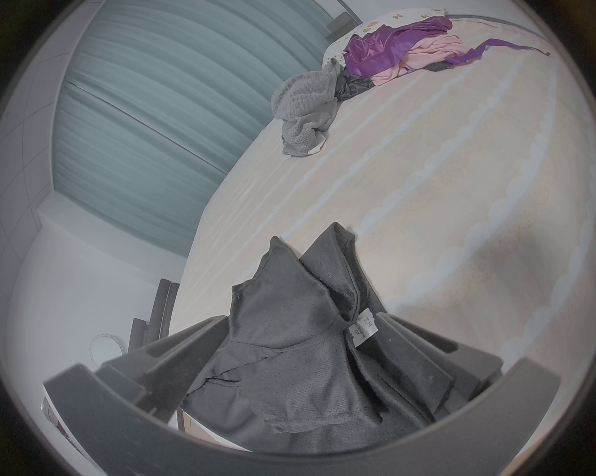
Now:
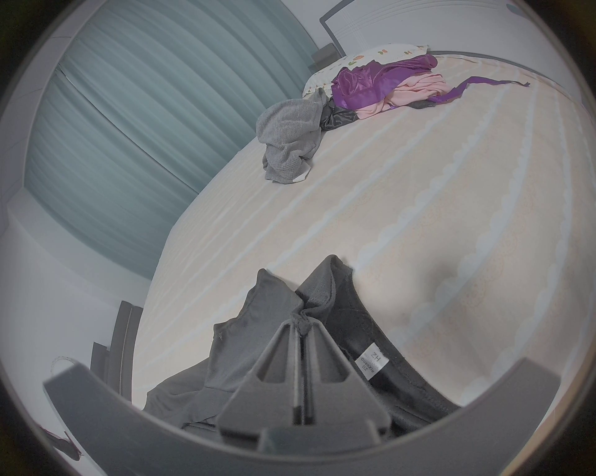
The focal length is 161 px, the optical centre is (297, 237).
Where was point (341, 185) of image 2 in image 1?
[353, 154]
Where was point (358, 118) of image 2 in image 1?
[374, 85]
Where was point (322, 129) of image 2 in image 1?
[338, 99]
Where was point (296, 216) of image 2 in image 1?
[309, 187]
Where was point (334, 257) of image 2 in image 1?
[336, 224]
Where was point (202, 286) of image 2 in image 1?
[228, 257]
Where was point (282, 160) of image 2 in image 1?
[295, 134]
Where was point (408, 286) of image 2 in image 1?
[409, 253]
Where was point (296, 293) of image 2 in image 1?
[301, 259]
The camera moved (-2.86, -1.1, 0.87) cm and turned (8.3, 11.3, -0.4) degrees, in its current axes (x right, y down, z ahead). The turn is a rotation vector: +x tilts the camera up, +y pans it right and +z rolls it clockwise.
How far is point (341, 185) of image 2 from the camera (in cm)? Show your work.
In image 1: (353, 154)
Lens distortion: too large to triangulate
Depth ≈ 22.6 cm
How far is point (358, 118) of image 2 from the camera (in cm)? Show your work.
In image 1: (374, 85)
Lens distortion: too large to triangulate
Depth ≈ 30.9 cm
